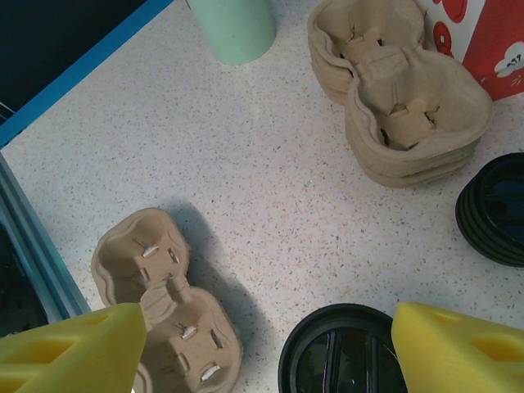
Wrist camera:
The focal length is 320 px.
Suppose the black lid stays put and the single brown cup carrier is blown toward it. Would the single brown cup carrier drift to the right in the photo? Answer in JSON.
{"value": "yes"}
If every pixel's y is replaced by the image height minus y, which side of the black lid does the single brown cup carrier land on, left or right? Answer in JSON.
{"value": "left"}
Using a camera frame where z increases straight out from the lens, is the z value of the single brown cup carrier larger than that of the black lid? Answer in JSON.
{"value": "yes"}
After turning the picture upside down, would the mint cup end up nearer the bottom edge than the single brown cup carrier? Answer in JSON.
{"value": "yes"}
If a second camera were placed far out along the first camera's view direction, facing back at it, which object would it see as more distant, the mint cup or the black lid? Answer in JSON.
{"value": "the black lid"}
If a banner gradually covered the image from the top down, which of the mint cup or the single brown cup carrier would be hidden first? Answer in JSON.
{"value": "the mint cup"}
